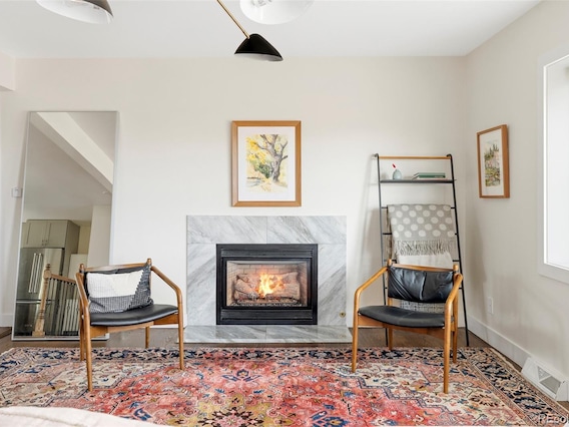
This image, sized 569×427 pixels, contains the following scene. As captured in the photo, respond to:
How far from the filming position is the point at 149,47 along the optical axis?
12.4 feet

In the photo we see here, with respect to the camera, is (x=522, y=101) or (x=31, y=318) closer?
(x=522, y=101)

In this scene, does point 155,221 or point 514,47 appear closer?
point 514,47

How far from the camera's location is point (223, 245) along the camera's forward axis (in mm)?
4095

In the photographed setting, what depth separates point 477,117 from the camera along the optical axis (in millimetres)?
3862

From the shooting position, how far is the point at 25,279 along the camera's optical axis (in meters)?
3.93

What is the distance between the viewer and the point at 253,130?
4053 millimetres

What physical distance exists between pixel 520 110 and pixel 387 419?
240 cm

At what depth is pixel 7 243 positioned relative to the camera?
4092 millimetres

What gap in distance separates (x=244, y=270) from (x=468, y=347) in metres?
2.11

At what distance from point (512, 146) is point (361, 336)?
205 centimetres

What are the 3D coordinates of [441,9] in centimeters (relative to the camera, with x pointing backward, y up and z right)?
(-305, 148, 113)

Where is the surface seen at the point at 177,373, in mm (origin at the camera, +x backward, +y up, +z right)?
(-3024, -1151, -770)

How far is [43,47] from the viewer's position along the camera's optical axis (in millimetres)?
3774

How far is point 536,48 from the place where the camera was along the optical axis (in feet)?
9.69

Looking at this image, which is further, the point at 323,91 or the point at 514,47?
the point at 323,91

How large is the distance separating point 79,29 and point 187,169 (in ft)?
4.79

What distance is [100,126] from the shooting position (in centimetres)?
406

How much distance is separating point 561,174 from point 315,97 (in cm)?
218

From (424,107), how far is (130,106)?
2.85m

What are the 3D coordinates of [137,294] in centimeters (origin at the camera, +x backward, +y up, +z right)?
(-334, -64, -117)
